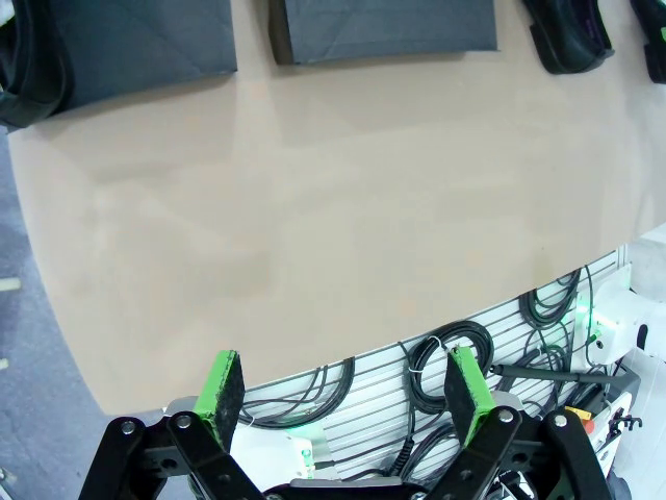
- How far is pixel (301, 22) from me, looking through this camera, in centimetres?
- 26.6 centimetres
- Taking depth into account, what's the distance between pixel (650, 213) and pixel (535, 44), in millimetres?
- 417 millimetres
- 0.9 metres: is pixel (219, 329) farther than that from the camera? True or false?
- False
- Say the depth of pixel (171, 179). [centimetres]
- 32.9 centimetres
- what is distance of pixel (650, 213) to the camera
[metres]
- 0.530 metres
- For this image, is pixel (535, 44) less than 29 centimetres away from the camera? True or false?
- False
